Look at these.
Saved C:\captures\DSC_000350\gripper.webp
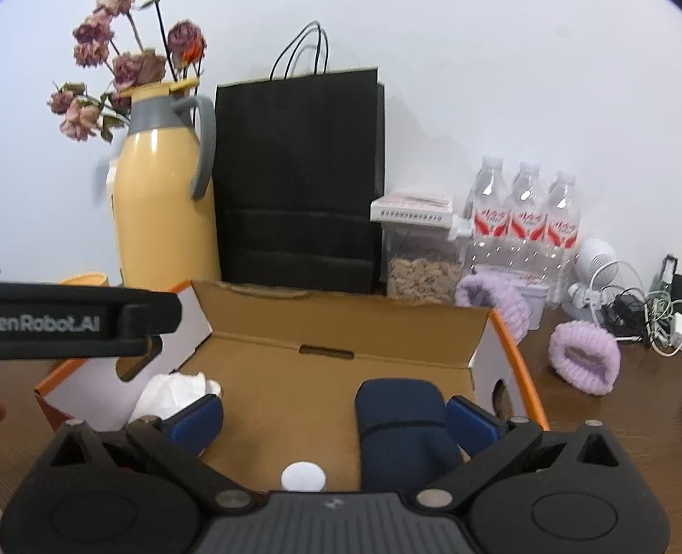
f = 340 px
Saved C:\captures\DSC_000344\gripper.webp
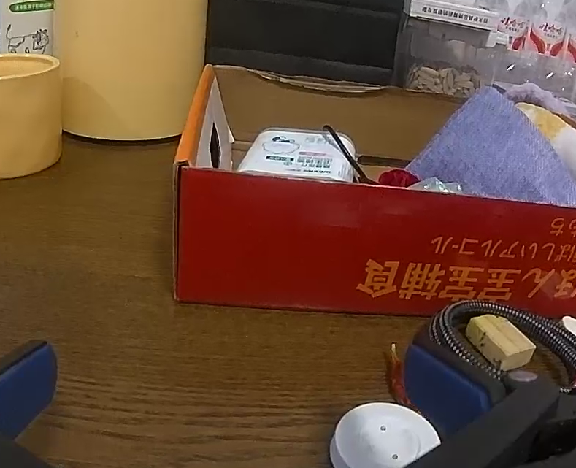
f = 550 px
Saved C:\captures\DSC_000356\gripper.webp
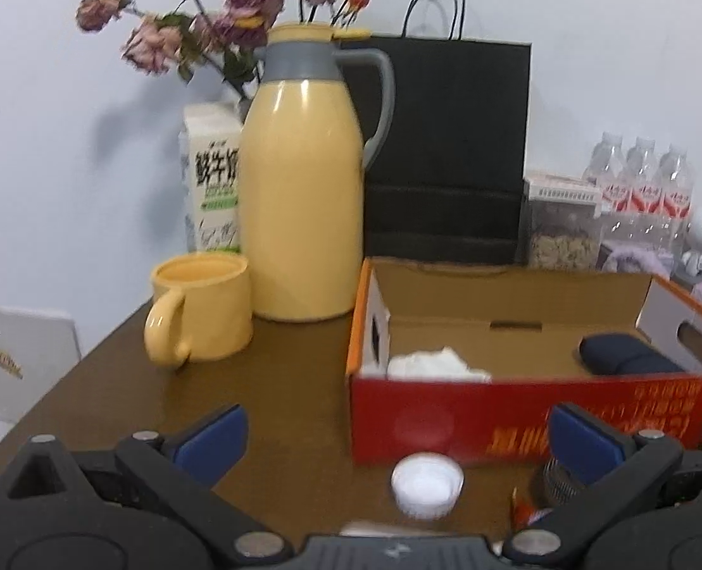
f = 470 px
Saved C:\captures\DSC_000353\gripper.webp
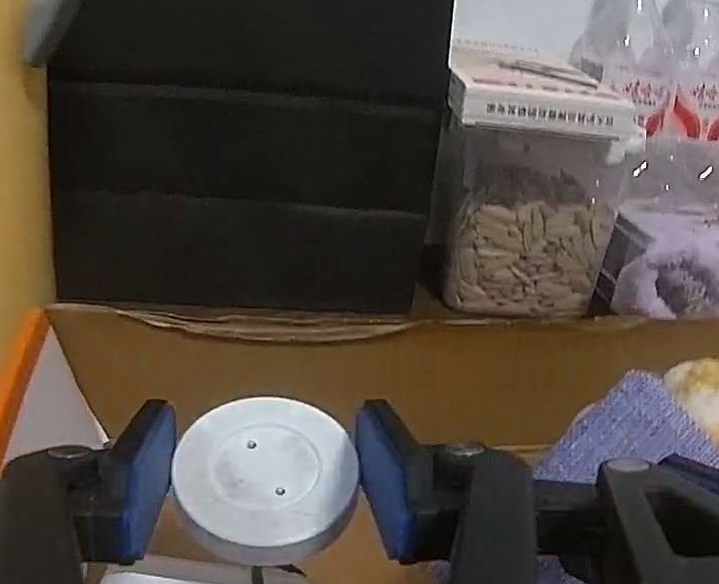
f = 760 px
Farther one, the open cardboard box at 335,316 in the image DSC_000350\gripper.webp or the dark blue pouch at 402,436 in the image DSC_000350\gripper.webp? The open cardboard box.
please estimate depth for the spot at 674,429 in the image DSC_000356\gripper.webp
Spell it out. Twenty-six centimetres.
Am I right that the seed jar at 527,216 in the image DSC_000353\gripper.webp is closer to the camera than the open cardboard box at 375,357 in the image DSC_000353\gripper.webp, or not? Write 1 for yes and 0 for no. 0
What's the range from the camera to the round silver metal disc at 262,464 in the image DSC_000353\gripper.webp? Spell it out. Fourteen centimetres.
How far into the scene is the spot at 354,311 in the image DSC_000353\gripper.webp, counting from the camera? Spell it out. Forty-five centimetres.
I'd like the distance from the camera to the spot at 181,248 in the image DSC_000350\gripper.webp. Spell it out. Thirty-seven centimetres.
